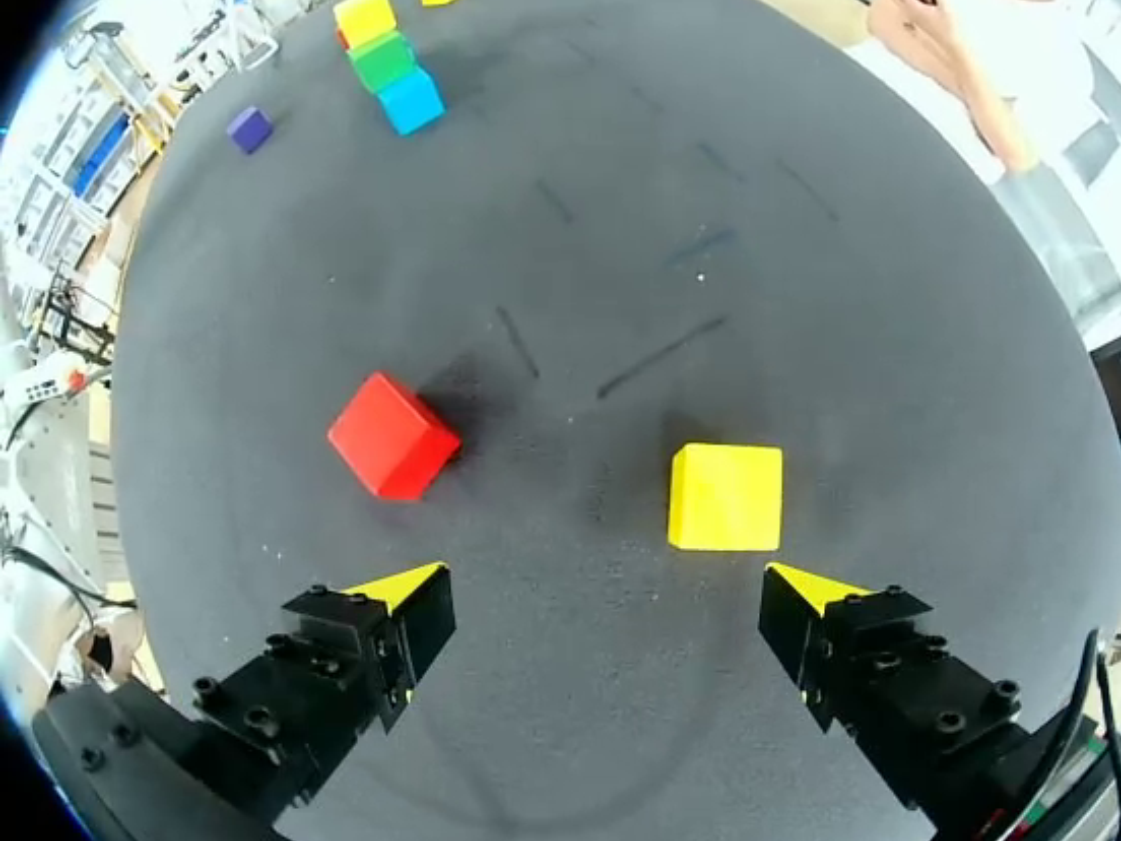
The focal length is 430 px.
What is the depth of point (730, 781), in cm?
12.2
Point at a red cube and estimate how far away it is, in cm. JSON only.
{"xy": [390, 437], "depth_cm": 12.1}
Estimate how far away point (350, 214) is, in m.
0.177
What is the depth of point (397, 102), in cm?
16.7
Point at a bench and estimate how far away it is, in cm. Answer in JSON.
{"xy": [612, 214], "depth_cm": 17.4}
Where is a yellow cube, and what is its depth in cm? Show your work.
Location: (726, 498)
Edges: (724, 443), (724, 551)
Size in the image = 551 - 443 = 108 px
Real size ≈ 3.1 cm
Distance = focal length × real size / size in the image = 430 × 3.1 / 108 = 12.3 cm
